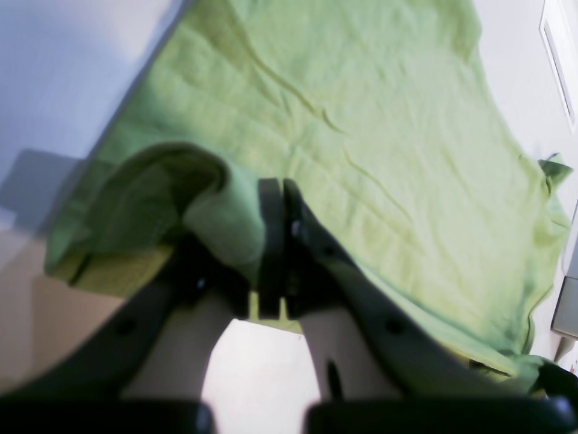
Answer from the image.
- which farther the surface at 165,283 vs the cloth near 354,109: cloth near 354,109
- which farther the surface at 563,316 vs the surface at 74,123: surface at 563,316
- which farther the surface at 447,75 vs the surface at 141,120: surface at 447,75
- measured depth of the surface at 376,261 (m): 0.26
- estimated 3D distance, the cloth near 354,109 to the surface at 404,75 (m): 0.06
- the surface at 404,75 range from camera (m): 0.25
- point-to-point distance the surface at 165,283–the surface at 74,123 (m): 0.09
- point-to-point distance the surface at 563,316–the surface at 376,261 (m): 0.54
